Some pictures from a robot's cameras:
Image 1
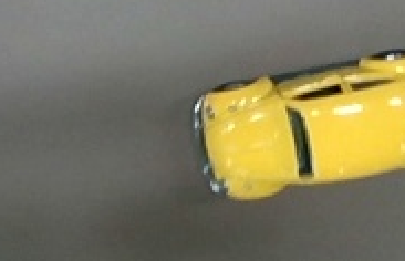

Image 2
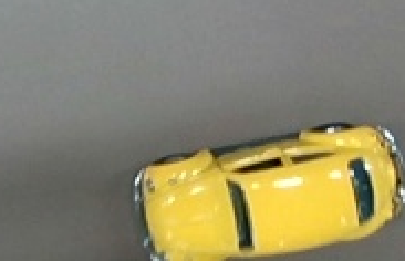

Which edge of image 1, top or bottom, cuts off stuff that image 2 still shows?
Top.
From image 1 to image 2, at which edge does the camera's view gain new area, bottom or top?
Top.
